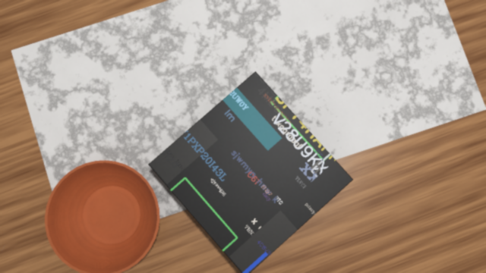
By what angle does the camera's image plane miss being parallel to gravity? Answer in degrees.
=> 85 degrees
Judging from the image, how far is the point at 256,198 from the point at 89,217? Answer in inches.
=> 8 in
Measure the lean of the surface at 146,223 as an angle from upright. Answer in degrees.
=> 45 degrees
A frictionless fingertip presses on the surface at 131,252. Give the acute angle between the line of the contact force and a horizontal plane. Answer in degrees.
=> 37 degrees
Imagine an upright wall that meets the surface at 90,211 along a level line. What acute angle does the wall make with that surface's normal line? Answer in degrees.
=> 1 degree
